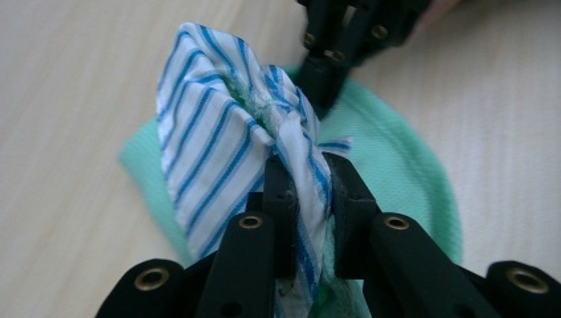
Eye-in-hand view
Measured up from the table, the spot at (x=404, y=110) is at 0.0 inches.
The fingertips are 2.1 inches off the table.
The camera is 6.4 inches above the table.
